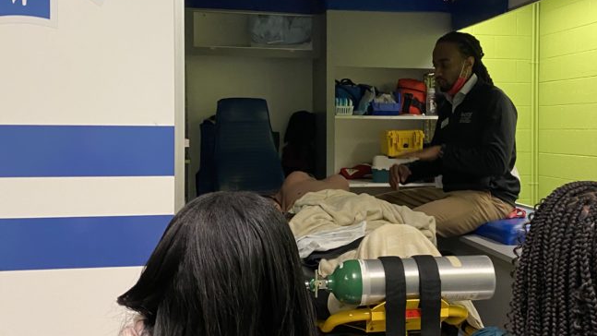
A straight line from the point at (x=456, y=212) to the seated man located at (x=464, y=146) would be 33cm long.
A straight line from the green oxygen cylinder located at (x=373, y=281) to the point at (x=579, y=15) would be 281cm long.
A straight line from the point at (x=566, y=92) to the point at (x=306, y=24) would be 160cm long.
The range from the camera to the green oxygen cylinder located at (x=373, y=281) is 240cm.
